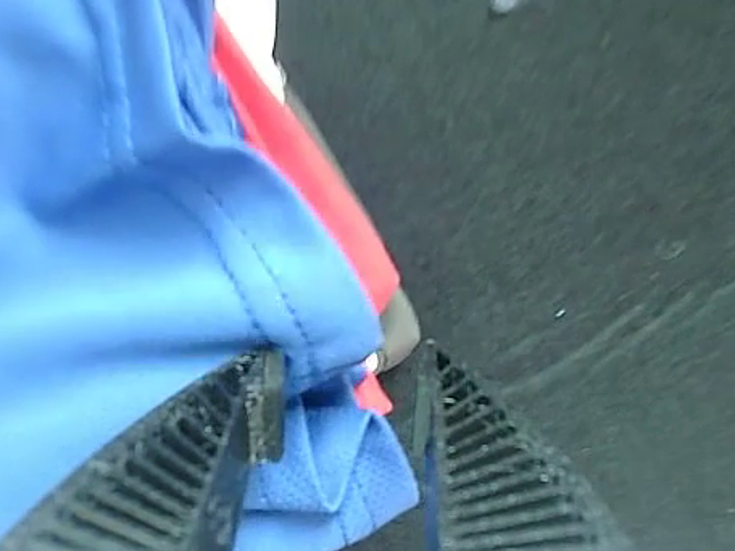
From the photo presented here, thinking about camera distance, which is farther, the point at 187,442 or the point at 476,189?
the point at 476,189

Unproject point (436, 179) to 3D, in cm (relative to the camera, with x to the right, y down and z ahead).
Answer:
(1.9, -2.7, 20.8)

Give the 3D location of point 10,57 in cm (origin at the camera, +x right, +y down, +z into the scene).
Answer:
(-6.3, -3.9, 12.5)

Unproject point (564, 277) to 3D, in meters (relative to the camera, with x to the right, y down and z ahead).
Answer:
(0.055, 0.001, 0.213)

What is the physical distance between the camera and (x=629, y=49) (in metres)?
0.215

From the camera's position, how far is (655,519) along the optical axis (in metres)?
0.215

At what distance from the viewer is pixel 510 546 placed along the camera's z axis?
8.9 cm

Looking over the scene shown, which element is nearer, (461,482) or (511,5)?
(461,482)

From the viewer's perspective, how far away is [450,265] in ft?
0.684

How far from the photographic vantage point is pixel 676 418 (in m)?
0.216

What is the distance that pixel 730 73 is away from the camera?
0.720 feet

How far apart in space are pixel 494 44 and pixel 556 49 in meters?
0.018

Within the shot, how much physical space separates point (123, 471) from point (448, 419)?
47 mm

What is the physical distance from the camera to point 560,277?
0.697ft

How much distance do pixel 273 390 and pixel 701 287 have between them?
5.79 inches

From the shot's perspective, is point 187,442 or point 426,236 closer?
point 187,442

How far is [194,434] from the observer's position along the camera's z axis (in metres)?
0.105

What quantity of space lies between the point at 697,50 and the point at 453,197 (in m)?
0.082

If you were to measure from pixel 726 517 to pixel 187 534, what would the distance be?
0.593 ft

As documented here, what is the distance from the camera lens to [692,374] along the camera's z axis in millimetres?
217

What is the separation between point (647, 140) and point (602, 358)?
6.3cm
